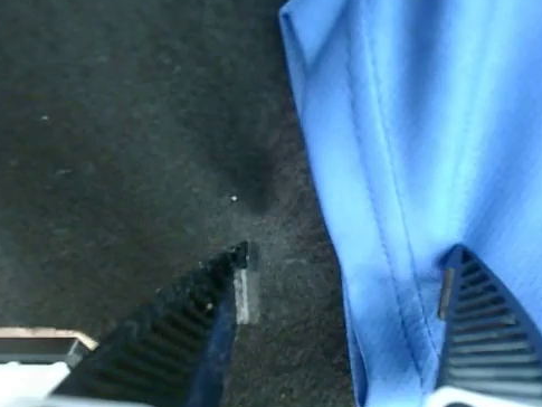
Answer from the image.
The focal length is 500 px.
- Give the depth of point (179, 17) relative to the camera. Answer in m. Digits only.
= 0.111
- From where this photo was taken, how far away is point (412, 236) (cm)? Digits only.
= 13.2
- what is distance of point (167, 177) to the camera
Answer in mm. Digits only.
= 132
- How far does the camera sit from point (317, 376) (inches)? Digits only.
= 6.6
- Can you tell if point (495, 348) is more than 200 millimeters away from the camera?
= nope
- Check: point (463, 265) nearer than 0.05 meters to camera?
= nope
